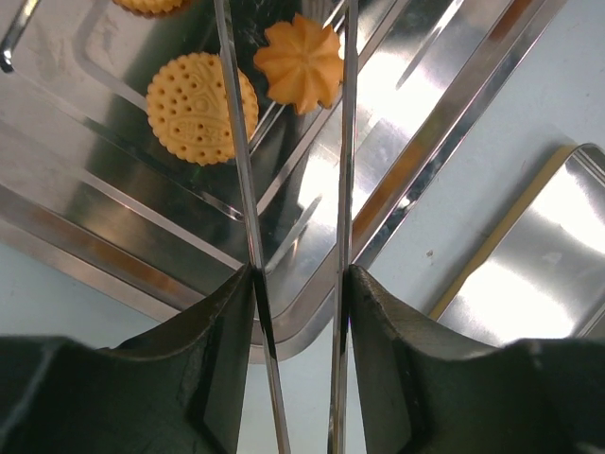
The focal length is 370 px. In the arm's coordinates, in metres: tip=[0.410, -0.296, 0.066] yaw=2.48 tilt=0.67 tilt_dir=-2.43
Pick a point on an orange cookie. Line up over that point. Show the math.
Orange cookie: pixel (301, 63)
Spot straight below the gripper: (287, 242)
Offset right in the picture ≈ 0.006 m
Offset up in the picture ≈ 0.086 m
Picture right, in the arm's axes = (cos(yaw), sin(yaw)) = (cos(2.48), sin(2.48)) = (-0.789, 0.614)
Picture up, in the arm's axes = (-sin(yaw), cos(yaw)) = (-0.614, -0.789)
Move = offset right · picture right + offset up · picture up = 0.006 · (-0.789, 0.614) + 0.086 · (-0.614, -0.789) = (-0.058, -0.064) m
New position = tip + move = (0.410, -0.296) + (-0.058, -0.064) = (0.352, -0.360) m
Distance to move = √((-0.058)² + (-0.064)²) = 0.086 m
Lined up before moving (within 0.02 m)? 0.086 ≥ 0.02, so no
